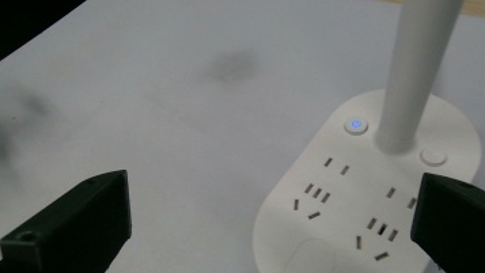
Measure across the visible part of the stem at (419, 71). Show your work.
Real size ≈ 2.2 cm
Edges: (392, 62), (435, 77)
Size in the image = √((435 − 392)² + (77 − 62)²) = 46 px
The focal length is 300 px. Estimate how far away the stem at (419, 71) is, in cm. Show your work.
Distance = focal length × real size ÷ size in the image = 300 × 2.2 ÷ 46 = 14.3 cm
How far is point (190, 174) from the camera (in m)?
0.268
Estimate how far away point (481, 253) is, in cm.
7.0
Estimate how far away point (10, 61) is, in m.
0.505
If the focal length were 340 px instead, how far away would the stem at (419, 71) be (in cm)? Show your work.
Distance = focal length × real size ÷ size in the image = 340 × 2.2 ÷ 46 = 16.3 cm
